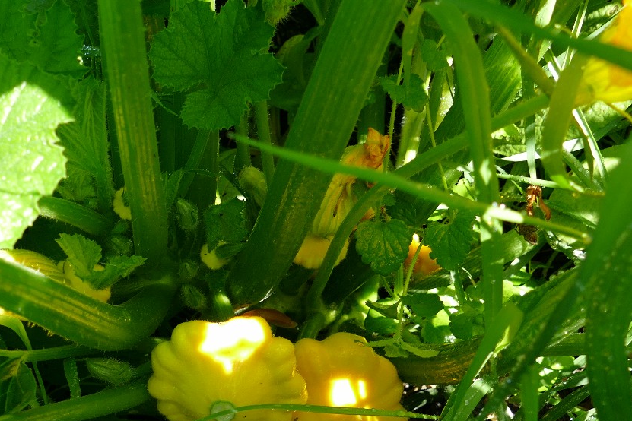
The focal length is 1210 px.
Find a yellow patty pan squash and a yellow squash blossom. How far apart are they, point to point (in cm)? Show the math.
Yellow patty pan squash: at (225, 378), depth ~ 68.9 cm
Yellow squash blossom: at (340, 200), depth ~ 74.9 cm
Offset across the image ~ 12.5 cm
Depth offset = 74.9 - 68.9 = 6.0 cm
Straight-line distance = sqrt(offset across the image**2 + depth offset**2) = sqrt(12.5**2 + 6.0**2) = 13.9 cm
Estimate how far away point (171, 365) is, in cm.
69.8
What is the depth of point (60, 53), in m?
0.67
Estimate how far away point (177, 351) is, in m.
0.70
